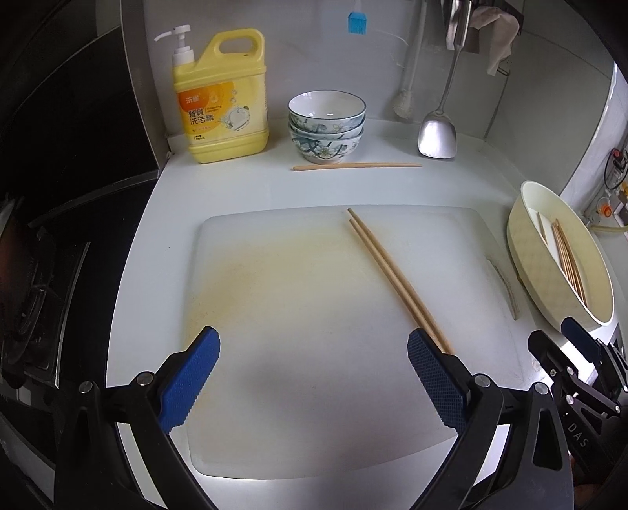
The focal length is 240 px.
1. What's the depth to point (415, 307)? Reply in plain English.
The z-distance from the camera to point (415, 307) is 0.216 meters.
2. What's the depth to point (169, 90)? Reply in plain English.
The z-distance from the camera to point (169, 90) is 0.293 meters.
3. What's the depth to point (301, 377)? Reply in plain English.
The z-distance from the camera to point (301, 377) is 0.180 meters.
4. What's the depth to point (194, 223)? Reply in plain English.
The z-distance from the camera to point (194, 223) is 0.286 meters.
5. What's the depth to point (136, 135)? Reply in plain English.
The z-distance from the camera to point (136, 135) is 0.281 meters.
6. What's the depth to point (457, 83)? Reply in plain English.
The z-distance from the camera to point (457, 83) is 0.345 meters.
